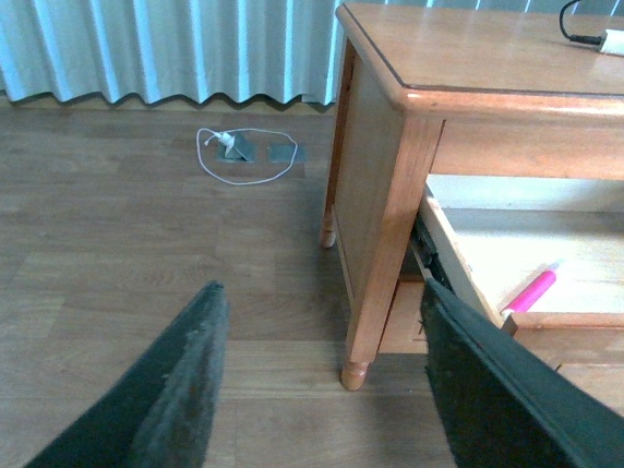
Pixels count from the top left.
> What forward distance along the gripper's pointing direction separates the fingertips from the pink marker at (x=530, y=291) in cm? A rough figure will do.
About 27 centimetres.
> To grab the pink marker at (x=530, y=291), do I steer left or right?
Right.
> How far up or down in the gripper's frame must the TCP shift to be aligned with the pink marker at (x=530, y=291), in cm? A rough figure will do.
Down by 23 centimetres.
